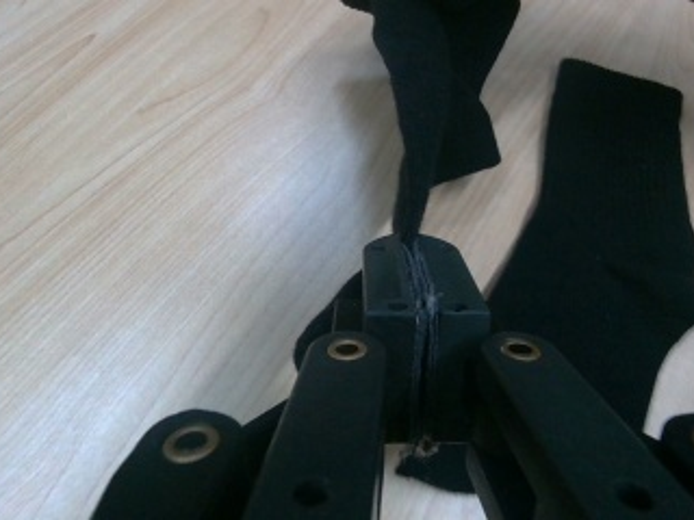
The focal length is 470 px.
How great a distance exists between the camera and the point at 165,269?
0.207m

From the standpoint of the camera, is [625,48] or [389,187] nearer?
[389,187]

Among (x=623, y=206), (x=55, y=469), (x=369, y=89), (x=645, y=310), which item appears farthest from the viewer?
(x=369, y=89)

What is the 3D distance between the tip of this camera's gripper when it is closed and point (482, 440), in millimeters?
44

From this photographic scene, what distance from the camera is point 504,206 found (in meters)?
0.229

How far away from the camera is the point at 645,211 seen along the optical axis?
22.9 cm

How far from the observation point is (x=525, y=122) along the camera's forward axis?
25.2 cm

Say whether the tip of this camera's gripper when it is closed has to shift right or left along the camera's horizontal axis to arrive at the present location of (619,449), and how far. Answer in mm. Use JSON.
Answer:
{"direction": "right", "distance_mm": 18}

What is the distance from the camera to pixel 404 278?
9.3 cm

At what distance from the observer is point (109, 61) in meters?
0.255

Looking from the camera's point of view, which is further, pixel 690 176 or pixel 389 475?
pixel 690 176

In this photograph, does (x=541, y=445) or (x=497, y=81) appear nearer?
(x=541, y=445)

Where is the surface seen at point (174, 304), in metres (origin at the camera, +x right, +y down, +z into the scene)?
(-0.073, 0.019, 0.201)

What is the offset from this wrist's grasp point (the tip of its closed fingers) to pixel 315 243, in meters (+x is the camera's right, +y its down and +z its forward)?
(-0.028, -0.015, 0.103)

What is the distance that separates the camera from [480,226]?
224 millimetres

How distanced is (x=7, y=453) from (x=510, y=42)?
1.038 feet

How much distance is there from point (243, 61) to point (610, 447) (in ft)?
0.851

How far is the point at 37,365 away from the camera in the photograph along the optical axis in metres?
0.188

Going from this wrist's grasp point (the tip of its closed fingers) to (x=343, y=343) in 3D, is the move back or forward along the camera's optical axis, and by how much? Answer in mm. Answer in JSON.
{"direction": "back", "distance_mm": 39}

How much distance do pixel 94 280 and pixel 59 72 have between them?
0.125 m

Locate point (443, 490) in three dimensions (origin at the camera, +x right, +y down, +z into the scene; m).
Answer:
(0.036, 0.087, 0.175)

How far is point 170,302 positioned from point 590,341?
0.182 meters

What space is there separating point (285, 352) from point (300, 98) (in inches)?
5.34

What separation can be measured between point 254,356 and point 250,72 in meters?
0.155

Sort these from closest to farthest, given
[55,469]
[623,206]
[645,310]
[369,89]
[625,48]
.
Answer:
[55,469]
[645,310]
[623,206]
[369,89]
[625,48]

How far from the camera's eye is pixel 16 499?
16.9cm

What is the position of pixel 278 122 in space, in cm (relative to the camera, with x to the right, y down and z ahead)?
(-3.5, -7.1, 24.3)
